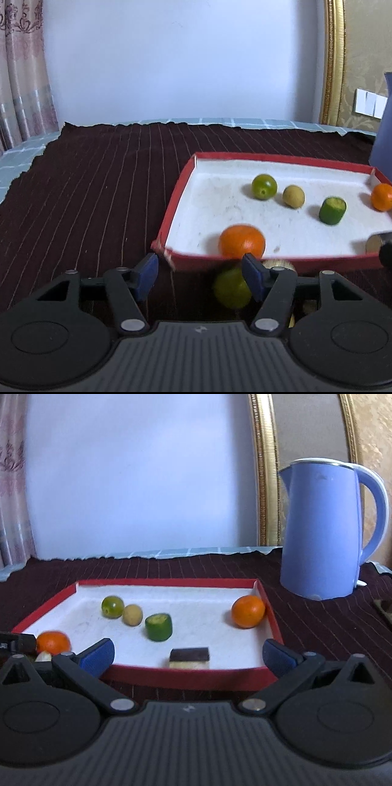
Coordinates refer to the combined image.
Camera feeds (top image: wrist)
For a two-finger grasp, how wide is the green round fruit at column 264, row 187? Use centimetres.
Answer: 3.4 centimeters
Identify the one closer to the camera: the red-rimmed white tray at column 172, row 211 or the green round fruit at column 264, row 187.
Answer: The red-rimmed white tray
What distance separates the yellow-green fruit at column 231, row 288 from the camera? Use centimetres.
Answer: 16.0 centimeters
